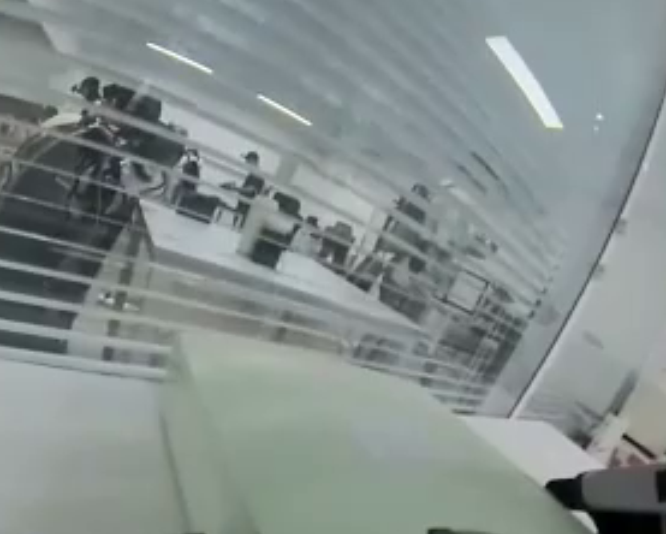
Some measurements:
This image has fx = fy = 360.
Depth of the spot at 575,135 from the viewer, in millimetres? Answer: 462 mm
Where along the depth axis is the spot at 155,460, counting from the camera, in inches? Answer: 7.0 in
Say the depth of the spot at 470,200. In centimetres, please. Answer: 39.7 cm
